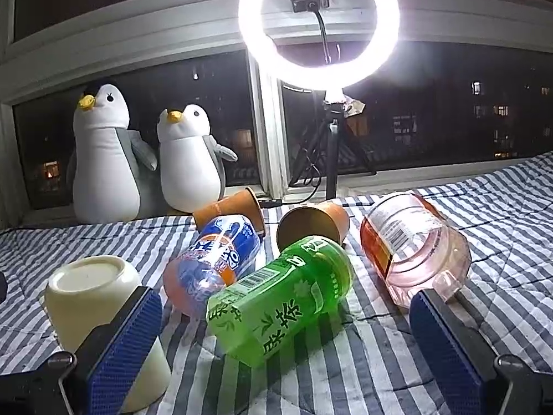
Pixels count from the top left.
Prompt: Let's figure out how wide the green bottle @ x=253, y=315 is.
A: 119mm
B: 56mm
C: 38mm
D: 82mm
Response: B

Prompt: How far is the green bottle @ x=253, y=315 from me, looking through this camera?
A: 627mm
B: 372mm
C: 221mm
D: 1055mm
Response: C

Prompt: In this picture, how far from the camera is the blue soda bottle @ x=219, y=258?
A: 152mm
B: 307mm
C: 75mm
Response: B

